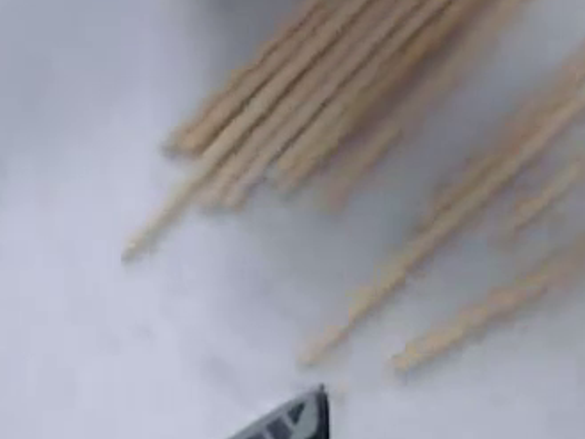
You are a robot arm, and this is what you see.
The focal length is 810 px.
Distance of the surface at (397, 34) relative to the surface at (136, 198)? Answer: approximately 9.7 cm
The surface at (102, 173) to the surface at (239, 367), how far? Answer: approximately 7.8 cm
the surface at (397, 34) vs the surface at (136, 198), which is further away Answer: the surface at (136, 198)
